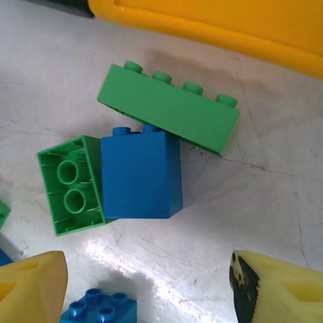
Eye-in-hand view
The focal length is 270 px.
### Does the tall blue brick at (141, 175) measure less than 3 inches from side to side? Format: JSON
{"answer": true}

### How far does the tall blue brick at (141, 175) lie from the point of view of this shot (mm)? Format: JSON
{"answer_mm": 120}

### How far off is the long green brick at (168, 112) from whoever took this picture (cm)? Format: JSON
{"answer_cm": 11.7}

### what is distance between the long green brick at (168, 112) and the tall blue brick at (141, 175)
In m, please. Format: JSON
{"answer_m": 0.030}

